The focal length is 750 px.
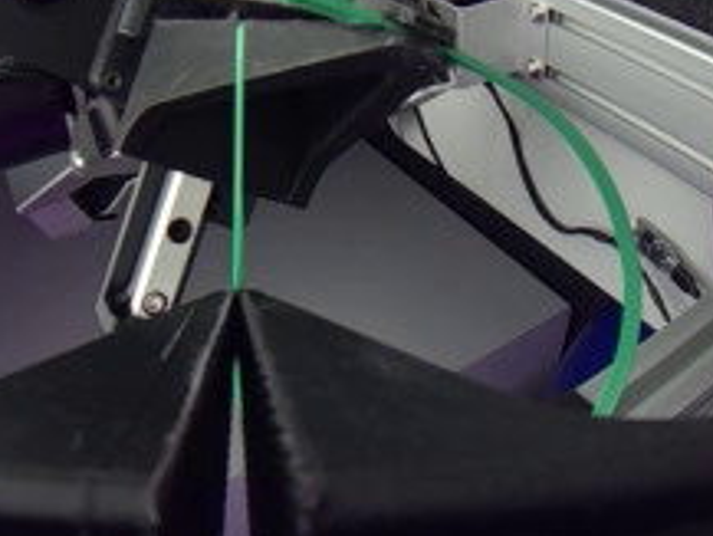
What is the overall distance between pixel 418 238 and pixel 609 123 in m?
1.46

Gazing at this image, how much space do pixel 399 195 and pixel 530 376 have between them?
610 millimetres

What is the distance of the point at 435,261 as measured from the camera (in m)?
1.85

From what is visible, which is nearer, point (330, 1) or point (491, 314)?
point (330, 1)

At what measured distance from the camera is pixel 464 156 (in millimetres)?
661

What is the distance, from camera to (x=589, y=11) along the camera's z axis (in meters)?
0.42

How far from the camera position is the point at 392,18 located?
0.340 ft

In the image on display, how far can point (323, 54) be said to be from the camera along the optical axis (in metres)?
0.11

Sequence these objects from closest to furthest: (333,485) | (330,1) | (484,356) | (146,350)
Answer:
(333,485) → (146,350) → (330,1) → (484,356)

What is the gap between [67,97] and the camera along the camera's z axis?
0.24 m

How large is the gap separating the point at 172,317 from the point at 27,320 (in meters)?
1.88

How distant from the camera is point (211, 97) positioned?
13.6 cm

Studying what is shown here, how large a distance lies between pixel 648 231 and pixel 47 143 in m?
0.40

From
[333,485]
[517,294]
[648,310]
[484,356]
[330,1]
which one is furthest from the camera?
[517,294]

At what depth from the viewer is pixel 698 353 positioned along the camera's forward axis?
246 millimetres

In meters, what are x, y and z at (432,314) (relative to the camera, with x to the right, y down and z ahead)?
(0.175, 0.109, 1.728)

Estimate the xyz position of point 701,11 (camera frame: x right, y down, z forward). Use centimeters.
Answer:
(20.0, -13.3, 37.4)

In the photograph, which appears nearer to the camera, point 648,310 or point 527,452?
point 527,452

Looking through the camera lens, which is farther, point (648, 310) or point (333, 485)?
point (648, 310)

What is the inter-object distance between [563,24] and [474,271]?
1.38 meters

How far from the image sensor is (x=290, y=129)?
160mm

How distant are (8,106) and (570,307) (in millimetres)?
1626

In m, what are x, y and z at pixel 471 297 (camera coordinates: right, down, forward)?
(0.271, 0.075, 1.758)
